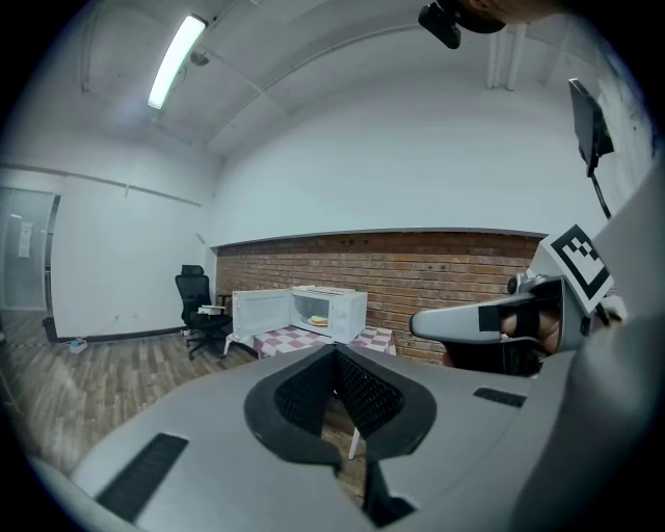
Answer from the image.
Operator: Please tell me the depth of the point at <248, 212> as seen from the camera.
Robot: Somewhere near 166.7 cm.
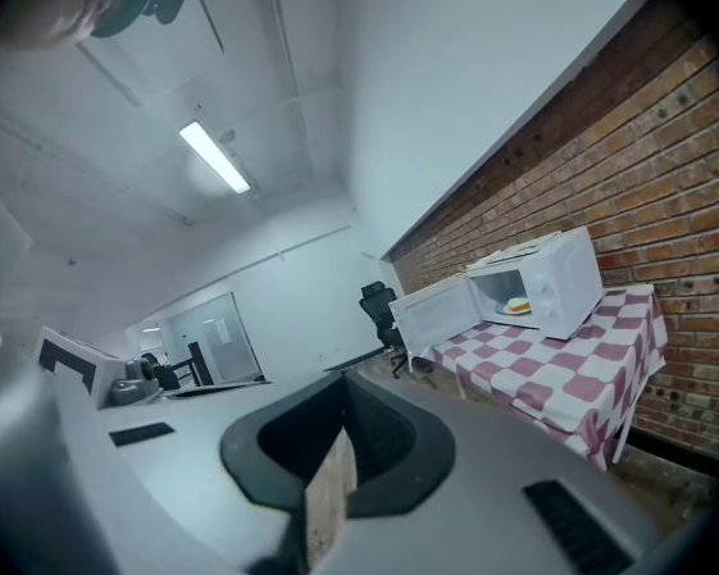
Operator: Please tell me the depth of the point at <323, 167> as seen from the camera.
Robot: Somewhere near 275.7 cm.
